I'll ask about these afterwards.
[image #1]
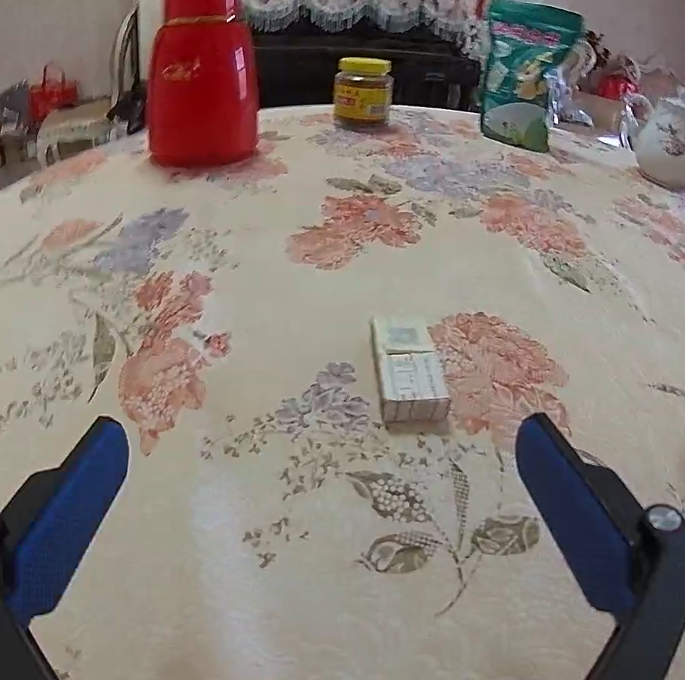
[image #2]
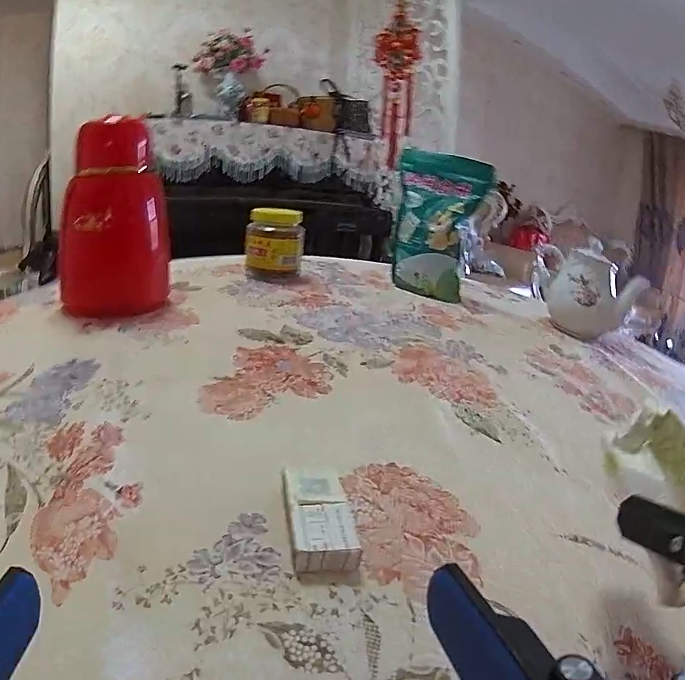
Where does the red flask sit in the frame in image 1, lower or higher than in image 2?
higher
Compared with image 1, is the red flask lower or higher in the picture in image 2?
lower
